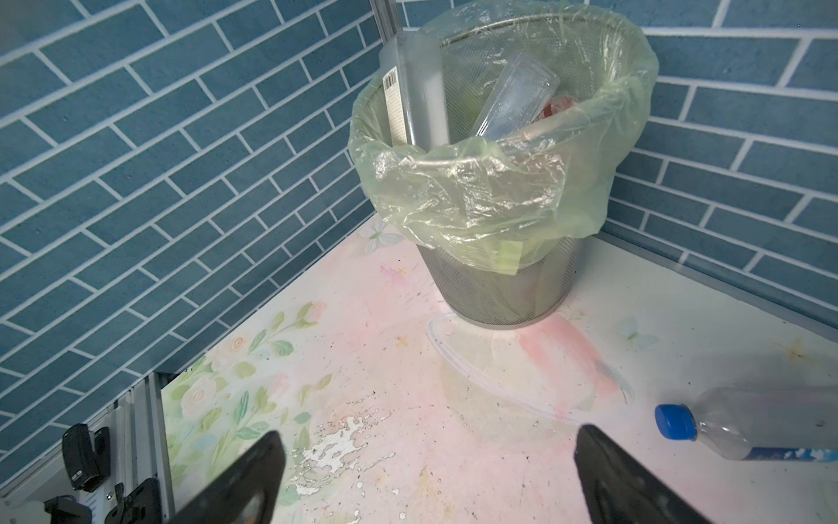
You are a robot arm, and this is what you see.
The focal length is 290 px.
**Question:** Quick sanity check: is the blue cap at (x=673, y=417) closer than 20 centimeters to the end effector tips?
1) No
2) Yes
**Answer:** 1

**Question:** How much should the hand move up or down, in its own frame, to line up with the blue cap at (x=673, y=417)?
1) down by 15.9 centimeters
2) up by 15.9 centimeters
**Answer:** 1

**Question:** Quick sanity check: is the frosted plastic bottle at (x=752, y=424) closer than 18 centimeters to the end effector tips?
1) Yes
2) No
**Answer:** 2

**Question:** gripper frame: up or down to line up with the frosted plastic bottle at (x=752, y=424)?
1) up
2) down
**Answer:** 2

